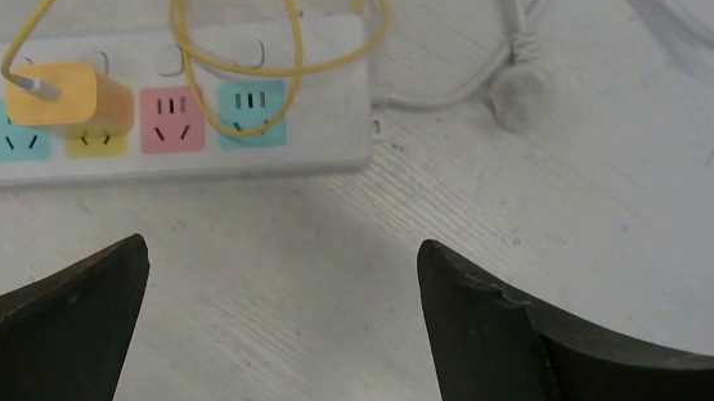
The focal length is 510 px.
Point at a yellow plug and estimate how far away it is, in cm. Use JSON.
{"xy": [86, 99], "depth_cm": 21.9}
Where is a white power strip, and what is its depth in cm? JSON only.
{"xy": [326, 131], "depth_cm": 25.2}
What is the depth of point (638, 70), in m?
0.269
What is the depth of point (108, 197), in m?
0.293
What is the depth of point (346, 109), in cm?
25.1
